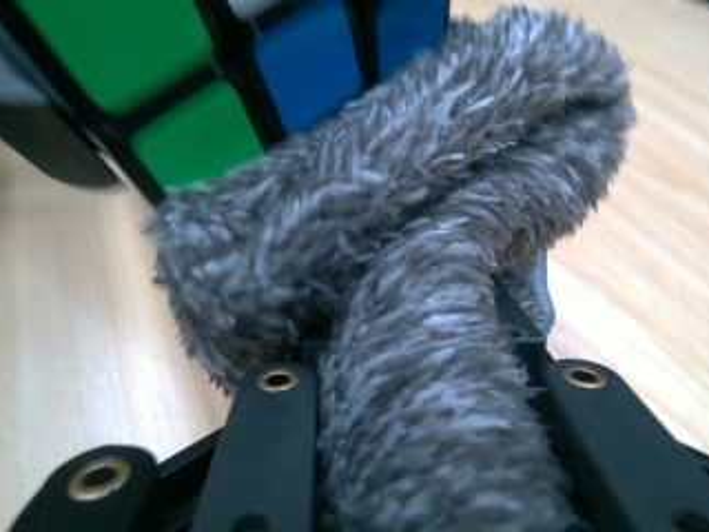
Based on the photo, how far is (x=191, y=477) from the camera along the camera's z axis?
6.8 centimetres

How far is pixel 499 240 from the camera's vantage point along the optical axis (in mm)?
90

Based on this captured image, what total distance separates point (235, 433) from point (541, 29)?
8.7cm

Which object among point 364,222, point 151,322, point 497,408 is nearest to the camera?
point 497,408

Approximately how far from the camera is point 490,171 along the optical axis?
0.090 metres

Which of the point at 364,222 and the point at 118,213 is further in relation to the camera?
the point at 118,213

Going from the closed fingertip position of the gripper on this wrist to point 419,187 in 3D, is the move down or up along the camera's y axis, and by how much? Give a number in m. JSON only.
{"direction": "up", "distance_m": 0.020}

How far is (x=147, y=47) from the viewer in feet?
0.284

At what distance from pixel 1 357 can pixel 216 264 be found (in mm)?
160

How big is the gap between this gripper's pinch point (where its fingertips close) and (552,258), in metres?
0.147

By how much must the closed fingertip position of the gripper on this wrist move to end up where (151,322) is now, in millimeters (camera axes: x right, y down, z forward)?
(-95, 17, 91)

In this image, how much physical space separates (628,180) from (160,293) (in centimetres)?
25.5

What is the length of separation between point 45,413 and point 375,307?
0.161 m

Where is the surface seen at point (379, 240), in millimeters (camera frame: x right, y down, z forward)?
(5, -4, 84)

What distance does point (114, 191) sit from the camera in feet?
0.835

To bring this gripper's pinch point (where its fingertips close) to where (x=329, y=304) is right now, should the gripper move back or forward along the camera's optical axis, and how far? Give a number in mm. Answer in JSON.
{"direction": "back", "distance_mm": 26}

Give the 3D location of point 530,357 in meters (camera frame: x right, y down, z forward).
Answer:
(0.029, 0.015, 0.079)

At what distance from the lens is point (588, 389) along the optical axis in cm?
6.8

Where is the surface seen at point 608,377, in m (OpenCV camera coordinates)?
(0.038, 0.017, 0.070)

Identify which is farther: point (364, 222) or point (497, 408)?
point (364, 222)

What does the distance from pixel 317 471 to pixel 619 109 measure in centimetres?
9.0

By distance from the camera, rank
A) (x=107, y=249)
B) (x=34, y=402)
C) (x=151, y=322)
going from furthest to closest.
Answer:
(x=107, y=249) → (x=151, y=322) → (x=34, y=402)

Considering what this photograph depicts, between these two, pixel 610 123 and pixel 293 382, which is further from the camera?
pixel 610 123

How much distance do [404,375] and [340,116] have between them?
2.00 inches

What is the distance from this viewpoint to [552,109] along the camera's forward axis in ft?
0.305

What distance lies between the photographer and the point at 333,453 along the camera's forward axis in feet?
0.213

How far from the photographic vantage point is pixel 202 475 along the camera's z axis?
0.228 feet
